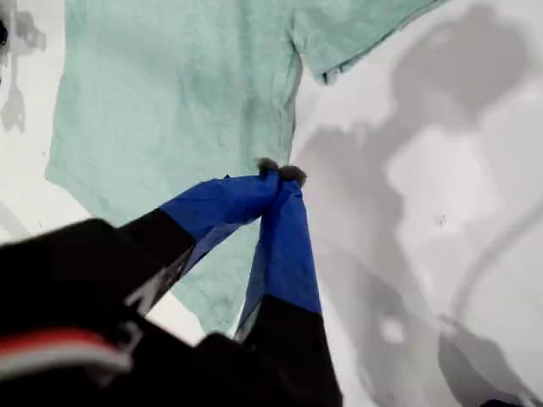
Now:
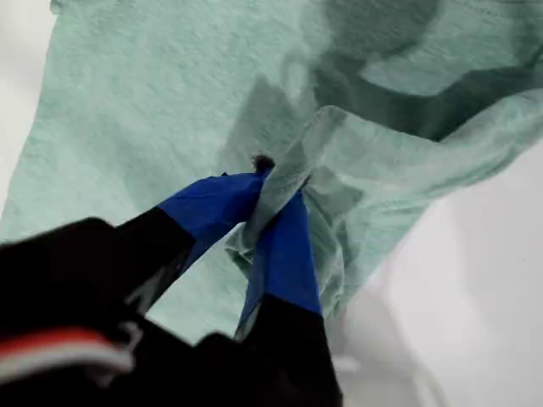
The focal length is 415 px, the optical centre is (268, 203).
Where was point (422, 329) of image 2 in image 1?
[383, 80]
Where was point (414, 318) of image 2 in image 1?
[374, 74]
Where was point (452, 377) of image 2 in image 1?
[417, 115]
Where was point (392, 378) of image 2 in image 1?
[366, 142]
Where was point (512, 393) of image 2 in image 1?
[473, 107]
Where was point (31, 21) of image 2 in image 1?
out of view
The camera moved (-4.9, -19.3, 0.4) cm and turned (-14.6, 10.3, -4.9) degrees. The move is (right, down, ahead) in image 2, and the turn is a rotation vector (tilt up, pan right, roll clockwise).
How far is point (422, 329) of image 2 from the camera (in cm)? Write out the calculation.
In image 1: (383, 80)
Lens distortion: small
Corrected for the turn = (383, 80) rotated by (14.6, -10.3, 4.9) degrees = (329, -32)
Disparity in y = -32 - 329 = -361 px
Pixels from centre = -32 - 203 = -235 px
Depth = (focal length × move down - pixels from centre × move ahead) / disparity = (415 × (-19.3) - (-235) × 0.4) / (-361) = (-8009.5 - (-94)) / (-361) = -7915.5 / (-361) = 21.9 cm
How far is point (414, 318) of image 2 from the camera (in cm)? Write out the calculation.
In image 1: (374, 74)
Lens distortion: small
Corrected for the turn = (374, 74) rotated by (14.6, -10.3, 4.9) degrees = (321, -40)
Disparity in y = -40 - 318 = -358 px
Pixels from centre = -40 - 203 = -243 px
Depth = (focal length × move down - pixels from centre × move ahead) / disparity = (415 × (-19.3) - (-243) × 0.4) / (-358) = (-8009.5 - (-97.2)) / (-358) = -7912.3 / (-358) = 22.1 cm
